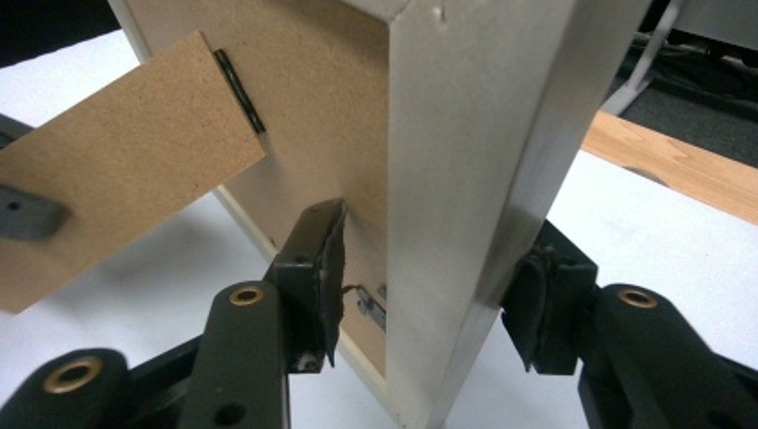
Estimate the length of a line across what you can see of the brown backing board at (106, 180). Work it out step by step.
True size ≈ 5.1 cm
Edges: (66, 113), (140, 235)
Size in the image = sqrt((140 - 66)^2 + (235 - 113)^2) = 143 px
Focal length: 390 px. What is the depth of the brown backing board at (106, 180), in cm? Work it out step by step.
Depth = focal length * true size / size in the image = 390 * 5.1 / 143 = 13.9 cm
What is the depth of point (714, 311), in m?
0.215
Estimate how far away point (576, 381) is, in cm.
19.1
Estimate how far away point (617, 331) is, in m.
0.060
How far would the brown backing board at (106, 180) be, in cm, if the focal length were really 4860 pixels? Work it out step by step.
Depth = focal length * true size / size in the image = 4860 * 5.1 / 143 = 173.3 cm
